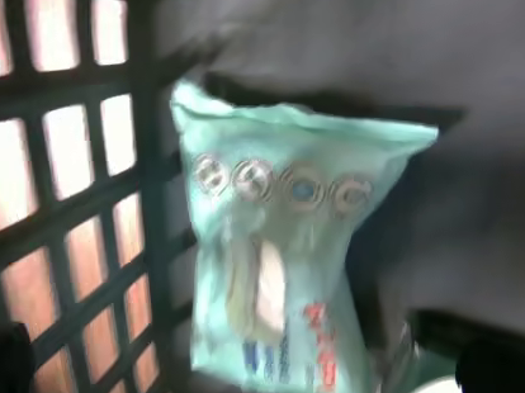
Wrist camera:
left or right of the jaws: the pale green packet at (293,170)
Answer in JSON. -> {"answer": "right"}
By how much should the gripper move forward to bring its tips level with the pale green packet? Measure in millimetres. No need to be exact. Answer in JSON. -> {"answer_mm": 43}
